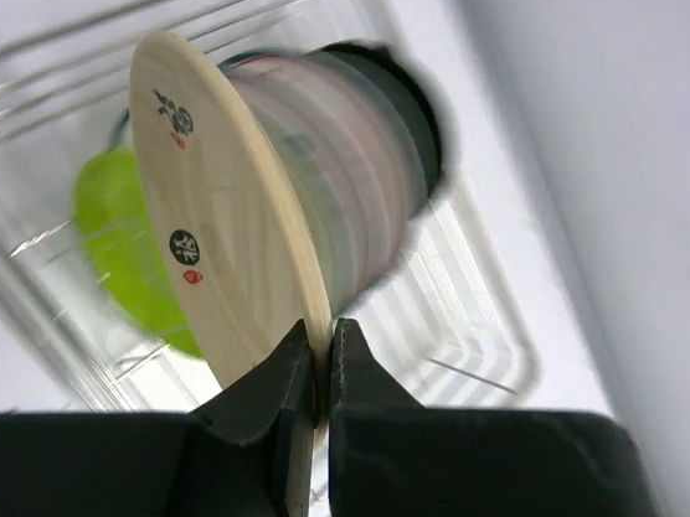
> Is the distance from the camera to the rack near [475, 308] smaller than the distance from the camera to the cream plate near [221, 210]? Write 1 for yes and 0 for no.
0
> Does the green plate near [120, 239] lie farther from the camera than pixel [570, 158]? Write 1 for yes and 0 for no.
0
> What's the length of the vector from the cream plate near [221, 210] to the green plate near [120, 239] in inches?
6.1in.
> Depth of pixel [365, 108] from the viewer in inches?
11.2in.
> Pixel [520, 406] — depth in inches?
23.6in.
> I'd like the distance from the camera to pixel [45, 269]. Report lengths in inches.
13.1in.
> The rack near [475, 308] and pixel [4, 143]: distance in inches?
18.4in.
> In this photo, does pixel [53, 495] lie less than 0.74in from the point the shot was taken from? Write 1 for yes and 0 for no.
0
